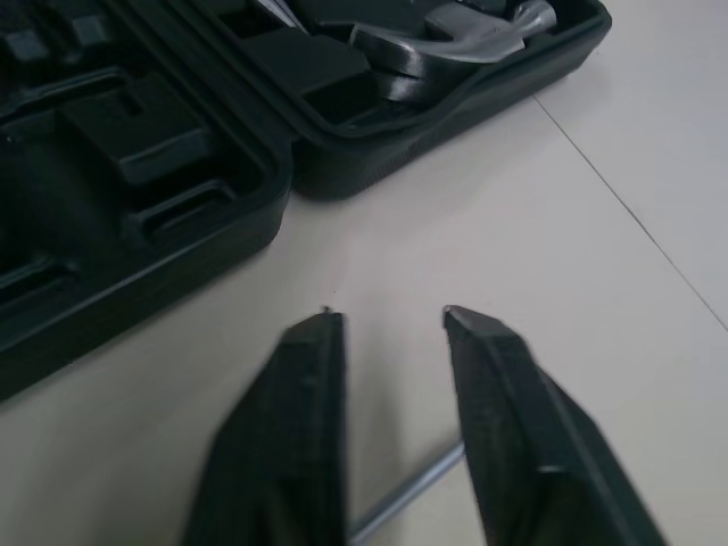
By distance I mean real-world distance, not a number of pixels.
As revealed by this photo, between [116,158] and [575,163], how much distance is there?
7.27 inches

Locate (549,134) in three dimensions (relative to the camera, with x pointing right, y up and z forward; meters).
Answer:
(0.087, 0.066, 0.210)

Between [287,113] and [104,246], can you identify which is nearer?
[104,246]

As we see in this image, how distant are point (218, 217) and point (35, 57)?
9.0cm

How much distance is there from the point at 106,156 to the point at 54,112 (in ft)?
0.09

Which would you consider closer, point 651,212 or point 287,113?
point 287,113

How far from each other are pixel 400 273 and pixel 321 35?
0.10m

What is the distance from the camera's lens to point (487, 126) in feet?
0.66

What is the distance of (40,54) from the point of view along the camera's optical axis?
5.56 inches

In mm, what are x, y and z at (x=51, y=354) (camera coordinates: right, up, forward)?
(-72, -19, 102)

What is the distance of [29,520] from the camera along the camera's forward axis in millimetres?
96

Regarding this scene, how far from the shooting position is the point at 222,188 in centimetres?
13.2

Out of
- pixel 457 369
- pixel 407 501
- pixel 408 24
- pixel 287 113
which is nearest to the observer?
pixel 457 369

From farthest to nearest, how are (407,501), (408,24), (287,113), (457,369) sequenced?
(408,24) > (287,113) > (407,501) > (457,369)

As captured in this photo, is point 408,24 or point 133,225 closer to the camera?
point 133,225

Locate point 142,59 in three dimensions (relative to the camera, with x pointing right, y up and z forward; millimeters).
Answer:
(-73, 70, 146)

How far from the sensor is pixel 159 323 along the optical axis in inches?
4.88

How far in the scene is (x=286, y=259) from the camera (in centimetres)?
14.3

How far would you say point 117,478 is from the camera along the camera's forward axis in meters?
0.10

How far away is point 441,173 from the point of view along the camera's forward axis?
0.18 metres

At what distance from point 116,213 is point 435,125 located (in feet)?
0.34

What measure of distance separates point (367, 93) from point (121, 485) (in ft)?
0.47

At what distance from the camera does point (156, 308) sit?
12.1cm
